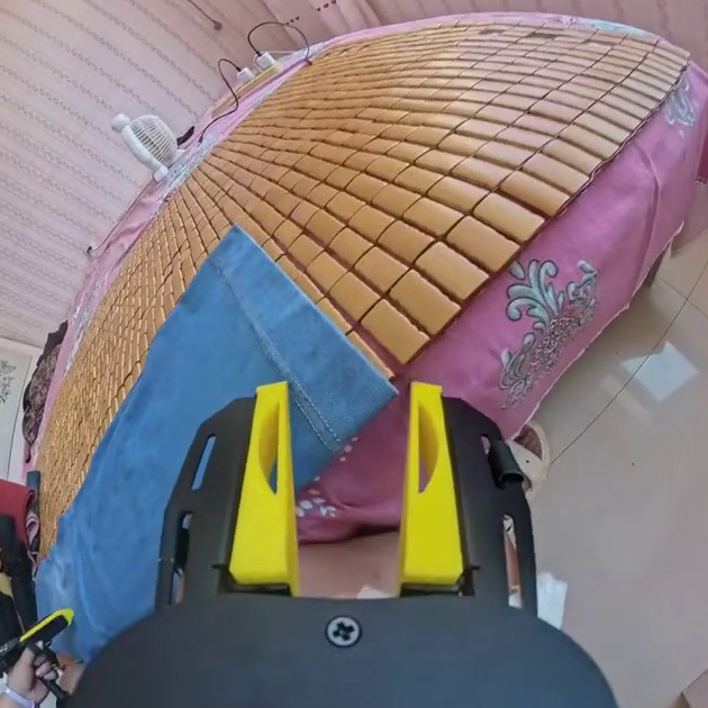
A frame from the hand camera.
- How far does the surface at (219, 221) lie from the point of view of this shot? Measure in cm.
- 41.0cm
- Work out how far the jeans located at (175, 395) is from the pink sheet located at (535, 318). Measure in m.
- 0.314m
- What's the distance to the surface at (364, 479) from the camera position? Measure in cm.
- 19.5cm
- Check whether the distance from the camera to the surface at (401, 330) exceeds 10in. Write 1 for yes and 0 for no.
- 0
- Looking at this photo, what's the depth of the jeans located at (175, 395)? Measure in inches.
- 11.0in
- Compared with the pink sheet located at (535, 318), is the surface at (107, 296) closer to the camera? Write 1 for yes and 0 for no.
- 0
